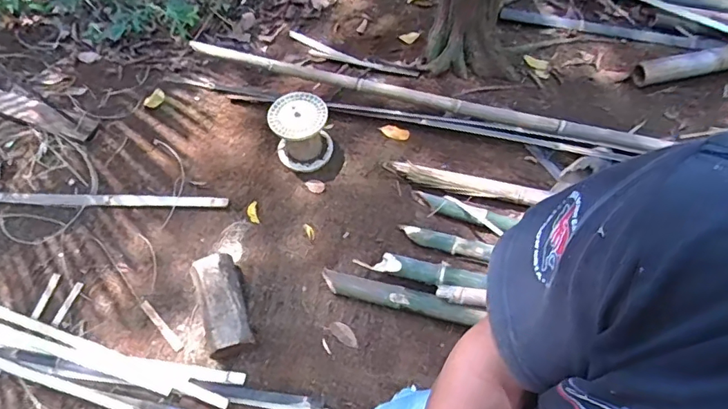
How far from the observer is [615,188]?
0.275 metres

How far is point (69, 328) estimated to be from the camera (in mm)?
1516

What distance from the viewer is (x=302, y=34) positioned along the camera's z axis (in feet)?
7.190

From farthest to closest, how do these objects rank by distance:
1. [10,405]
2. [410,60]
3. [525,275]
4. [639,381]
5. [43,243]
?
1. [410,60]
2. [43,243]
3. [10,405]
4. [525,275]
5. [639,381]

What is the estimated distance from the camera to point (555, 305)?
1.015ft

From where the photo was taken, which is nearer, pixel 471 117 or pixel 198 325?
pixel 198 325

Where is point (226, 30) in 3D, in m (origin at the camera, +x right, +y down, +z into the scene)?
(-0.609, -0.774, 2.214)

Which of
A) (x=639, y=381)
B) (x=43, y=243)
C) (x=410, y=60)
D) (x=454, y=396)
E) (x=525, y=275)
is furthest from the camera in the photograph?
(x=410, y=60)

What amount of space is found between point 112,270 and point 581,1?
6.558 feet

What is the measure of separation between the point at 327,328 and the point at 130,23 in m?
1.618

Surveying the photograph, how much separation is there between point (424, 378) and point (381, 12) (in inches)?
60.65

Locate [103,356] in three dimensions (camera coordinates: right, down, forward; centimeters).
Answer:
(-76.6, 44.6, 146.9)

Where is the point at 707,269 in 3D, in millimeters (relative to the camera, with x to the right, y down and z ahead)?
(146, 28, 212)

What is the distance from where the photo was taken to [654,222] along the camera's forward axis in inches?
9.00

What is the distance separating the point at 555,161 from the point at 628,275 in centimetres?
150.6

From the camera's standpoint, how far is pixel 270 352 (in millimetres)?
1492

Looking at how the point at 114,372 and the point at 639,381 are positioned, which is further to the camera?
the point at 114,372

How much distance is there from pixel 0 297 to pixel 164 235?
20.78 inches

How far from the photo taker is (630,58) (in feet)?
5.917

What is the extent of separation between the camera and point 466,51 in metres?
1.817

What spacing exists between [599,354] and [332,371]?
4.173ft

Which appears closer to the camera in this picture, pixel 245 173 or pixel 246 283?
pixel 246 283

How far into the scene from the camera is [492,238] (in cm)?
159.3
